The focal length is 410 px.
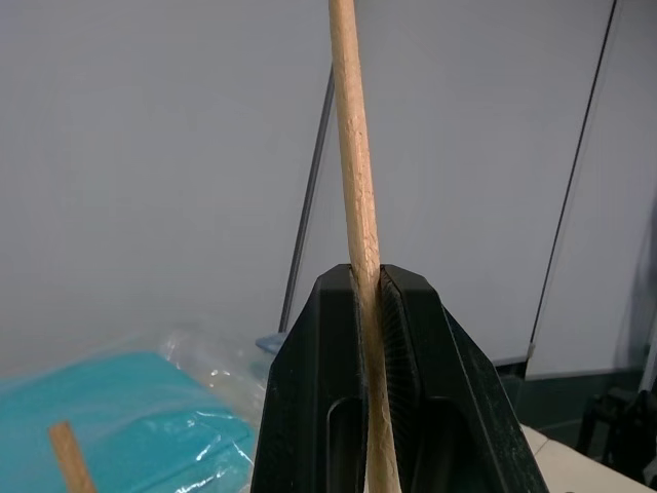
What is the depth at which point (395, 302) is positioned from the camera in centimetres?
7.6

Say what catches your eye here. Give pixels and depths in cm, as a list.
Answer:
- long wooden chopstick (357, 204): 9.5 cm

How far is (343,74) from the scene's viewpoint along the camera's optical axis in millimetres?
100

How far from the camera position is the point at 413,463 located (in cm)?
6.4

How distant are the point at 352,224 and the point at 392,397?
4.0cm

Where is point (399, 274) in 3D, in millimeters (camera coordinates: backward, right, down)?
(-85, 15, 5)

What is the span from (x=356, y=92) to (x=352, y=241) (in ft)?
0.12

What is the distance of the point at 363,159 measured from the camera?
9.7cm

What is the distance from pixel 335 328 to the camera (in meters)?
0.07

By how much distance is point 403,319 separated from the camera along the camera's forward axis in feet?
0.23

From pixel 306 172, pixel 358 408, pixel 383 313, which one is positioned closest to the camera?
pixel 358 408

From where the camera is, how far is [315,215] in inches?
35.59

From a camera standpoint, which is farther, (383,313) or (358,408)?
(383,313)

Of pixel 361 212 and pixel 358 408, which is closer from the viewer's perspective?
pixel 358 408

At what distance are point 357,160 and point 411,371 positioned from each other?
5.3 centimetres

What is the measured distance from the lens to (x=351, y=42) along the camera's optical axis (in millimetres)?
102

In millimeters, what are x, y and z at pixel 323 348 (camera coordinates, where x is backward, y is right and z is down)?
(-64, -1, 16)

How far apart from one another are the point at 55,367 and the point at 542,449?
62.7cm
